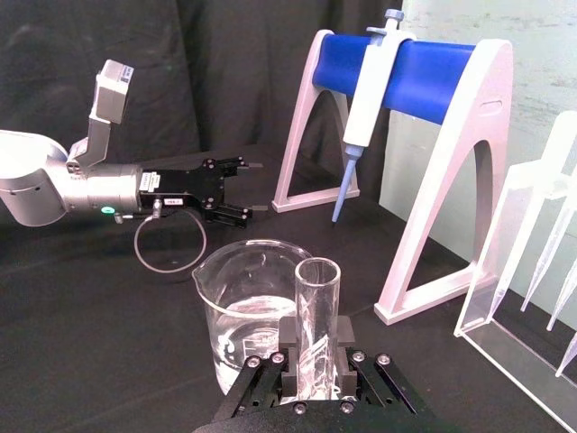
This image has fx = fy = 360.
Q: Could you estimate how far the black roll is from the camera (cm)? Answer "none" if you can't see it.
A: none
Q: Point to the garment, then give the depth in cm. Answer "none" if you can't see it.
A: none
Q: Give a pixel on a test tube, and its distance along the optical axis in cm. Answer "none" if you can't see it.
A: 315,311, 13.2 cm
